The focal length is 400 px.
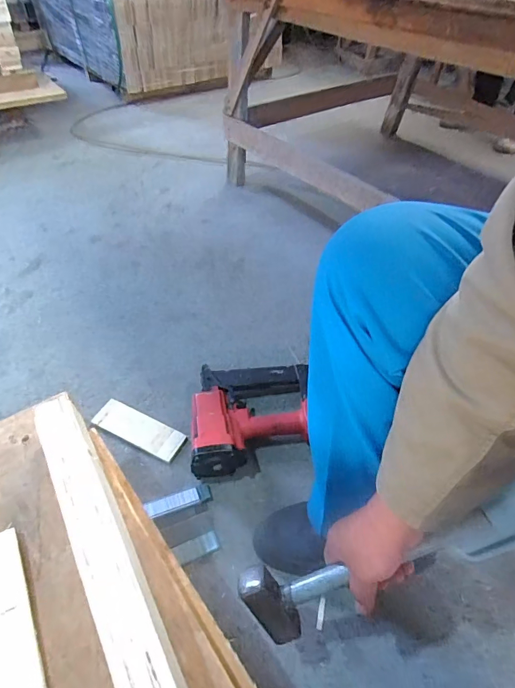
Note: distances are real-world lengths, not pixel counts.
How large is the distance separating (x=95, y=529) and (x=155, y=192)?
4.178ft

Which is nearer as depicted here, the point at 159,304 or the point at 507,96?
the point at 159,304

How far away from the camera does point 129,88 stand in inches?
75.58

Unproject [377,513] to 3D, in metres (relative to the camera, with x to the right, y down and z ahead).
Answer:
(0.126, 0.179, 0.430)

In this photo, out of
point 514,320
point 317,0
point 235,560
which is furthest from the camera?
point 317,0

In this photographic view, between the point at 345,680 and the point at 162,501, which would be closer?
the point at 345,680

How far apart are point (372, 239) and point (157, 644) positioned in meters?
0.423

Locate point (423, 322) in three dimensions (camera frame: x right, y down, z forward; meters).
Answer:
(0.156, -0.020, 0.382)

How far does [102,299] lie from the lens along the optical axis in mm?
1022

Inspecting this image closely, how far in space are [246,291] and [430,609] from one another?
783 millimetres

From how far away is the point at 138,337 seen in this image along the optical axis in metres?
0.928

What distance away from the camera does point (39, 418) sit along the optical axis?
18.74 inches

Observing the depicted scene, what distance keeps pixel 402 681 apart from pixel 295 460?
1.082ft

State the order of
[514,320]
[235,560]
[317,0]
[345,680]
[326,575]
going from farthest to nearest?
[317,0] > [235,560] > [345,680] > [326,575] > [514,320]

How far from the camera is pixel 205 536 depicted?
0.644 metres

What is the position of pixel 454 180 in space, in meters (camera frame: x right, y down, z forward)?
(0.741, -0.619, 1.540)

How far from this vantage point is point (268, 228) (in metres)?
1.298

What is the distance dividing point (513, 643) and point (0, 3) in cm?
216.9

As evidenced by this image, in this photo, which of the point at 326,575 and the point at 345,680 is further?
the point at 345,680

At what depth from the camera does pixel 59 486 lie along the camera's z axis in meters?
0.431

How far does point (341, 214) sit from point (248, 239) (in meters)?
0.354

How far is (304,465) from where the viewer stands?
28.82 inches

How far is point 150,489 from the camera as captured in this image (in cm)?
68.8
